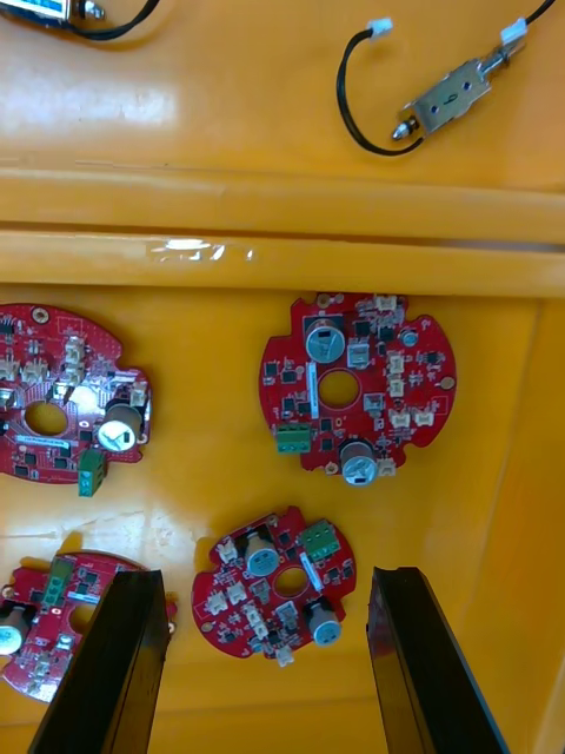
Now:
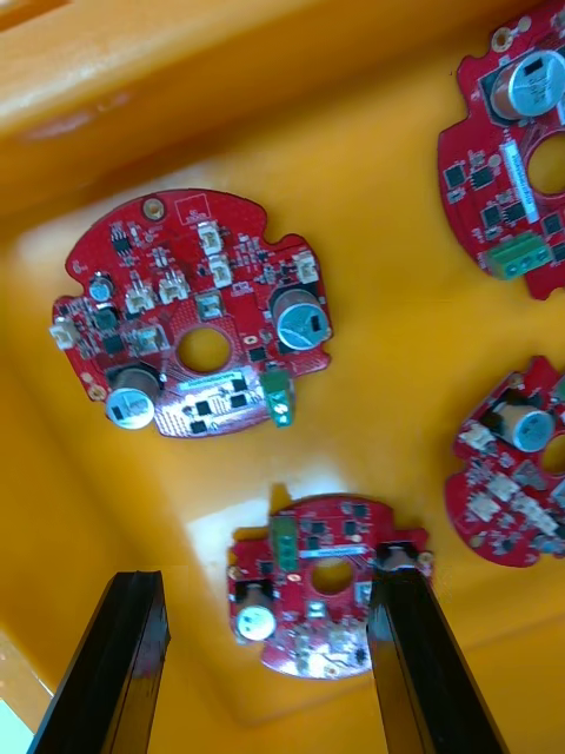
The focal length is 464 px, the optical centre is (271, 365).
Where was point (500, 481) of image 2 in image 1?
[236, 588]
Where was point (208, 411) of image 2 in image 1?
[34, 462]
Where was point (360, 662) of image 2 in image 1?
hidden
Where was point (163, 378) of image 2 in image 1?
[5, 427]
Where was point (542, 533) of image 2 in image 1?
[256, 635]
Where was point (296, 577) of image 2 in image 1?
[57, 611]
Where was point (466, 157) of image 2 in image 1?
[282, 360]
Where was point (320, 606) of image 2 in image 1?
[69, 640]
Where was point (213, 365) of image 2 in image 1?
[50, 430]
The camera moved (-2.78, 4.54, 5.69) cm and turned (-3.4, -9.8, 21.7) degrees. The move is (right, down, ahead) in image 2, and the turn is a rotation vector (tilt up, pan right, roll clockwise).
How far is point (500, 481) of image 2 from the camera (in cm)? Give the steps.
Same point in image 1: (236, 588)
Lens distortion: small
Without the rotation = (236, 588) rotated by (3.4, 9.8, -21.7) degrees = (393, 541)
Parallax in x = 393 - 500 = -107 px
Pixels from centre = 393 - 271 = 122 px
Depth = (focal length × move right - pixels from centre × move ahead) / parallax = (464 × (-2.78) - 122 × 5.69) / (-107) = (-1289.92 - 694.18) / (-107) = -1984.1 / (-107) = 18.5 cm
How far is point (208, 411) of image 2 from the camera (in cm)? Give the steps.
Same point in image 1: (34, 462)
Lens distortion: small
Without the rotation = (34, 462) rotated by (3.4, 9.8, -21.7) degrees = (170, 489)
Parallax in y = 489 - 411 = 78 px
Pixels from centre = 489 - 365 = 124 px
Depth = (focal length × move down - pixels from centre × move ahead) / parallax = (464 × 4.54 - 124 × 5.69) / 78 = (2106.56 - 705.56) / 78 = 1401 / 78 = 18.0 cm
